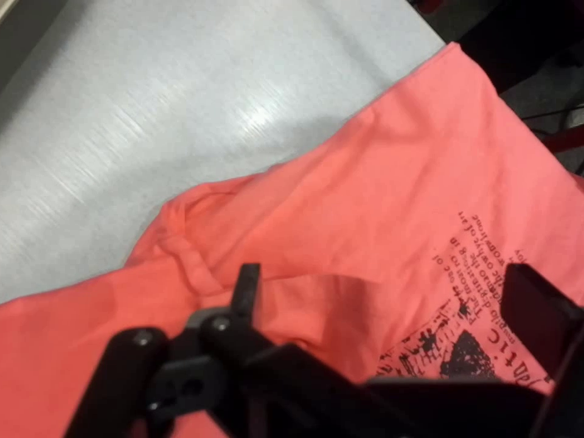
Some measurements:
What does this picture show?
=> A coral-coloured shirt with dark printed text lies rumpled on a grey surface, with black gripper parts in the foreground.
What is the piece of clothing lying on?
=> It is lying on a shiny grey surface.
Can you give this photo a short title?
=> Crumpled coral shirt beneath a gripper
For this image, is the camera closer to the T-shirt seen at (383, 163) or not, when compared with the spot at pixel (29, 127)? Write 1 for yes and 0 for no.
=> 0
